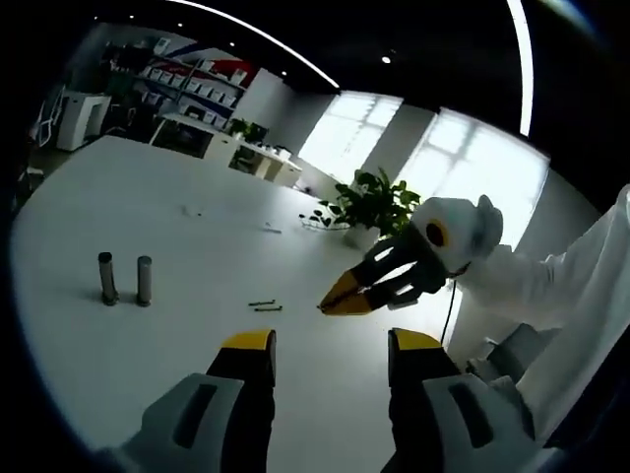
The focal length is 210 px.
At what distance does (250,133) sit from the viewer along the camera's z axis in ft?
10.453

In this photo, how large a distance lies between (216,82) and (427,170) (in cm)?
504.3

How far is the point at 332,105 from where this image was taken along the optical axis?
387.6 cm

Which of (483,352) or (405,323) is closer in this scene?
(405,323)

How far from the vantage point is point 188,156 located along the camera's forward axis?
761 mm

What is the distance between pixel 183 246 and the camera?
312 mm

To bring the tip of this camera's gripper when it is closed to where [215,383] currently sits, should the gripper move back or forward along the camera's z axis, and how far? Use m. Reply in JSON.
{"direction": "back", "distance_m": 0.061}

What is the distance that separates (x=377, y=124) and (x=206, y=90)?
13.006 ft

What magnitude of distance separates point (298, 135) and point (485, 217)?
4.921 meters

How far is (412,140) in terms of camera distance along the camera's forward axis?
8.394 ft

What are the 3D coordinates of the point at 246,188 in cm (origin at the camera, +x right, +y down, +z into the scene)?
(-34.0, -21.8, 80.1)

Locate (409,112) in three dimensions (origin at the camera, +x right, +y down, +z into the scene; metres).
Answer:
(1.264, -1.989, 2.617)

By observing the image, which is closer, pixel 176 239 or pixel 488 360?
pixel 176 239

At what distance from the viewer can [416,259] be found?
0.701ft

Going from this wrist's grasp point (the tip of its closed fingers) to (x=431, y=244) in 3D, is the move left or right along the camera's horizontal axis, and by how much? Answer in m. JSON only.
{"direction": "right", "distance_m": 0.095}

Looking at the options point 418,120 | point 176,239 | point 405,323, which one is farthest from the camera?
point 418,120

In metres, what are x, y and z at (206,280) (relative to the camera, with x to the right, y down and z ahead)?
(-0.194, 0.062, 0.287)

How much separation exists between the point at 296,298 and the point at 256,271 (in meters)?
0.094

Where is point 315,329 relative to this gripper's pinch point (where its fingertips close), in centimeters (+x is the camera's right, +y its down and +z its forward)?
(-2.6, 9.3, 21.9)

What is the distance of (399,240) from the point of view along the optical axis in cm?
22.0

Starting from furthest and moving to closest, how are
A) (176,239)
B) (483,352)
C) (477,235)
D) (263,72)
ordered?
(263,72) > (483,352) > (176,239) > (477,235)

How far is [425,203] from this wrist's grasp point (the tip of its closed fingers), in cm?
14.0

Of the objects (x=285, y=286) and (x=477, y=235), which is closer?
(x=477, y=235)

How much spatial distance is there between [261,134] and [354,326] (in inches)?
153.89

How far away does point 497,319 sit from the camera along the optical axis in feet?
5.340

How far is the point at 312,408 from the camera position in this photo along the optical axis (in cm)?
19.5

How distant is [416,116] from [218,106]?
4413mm
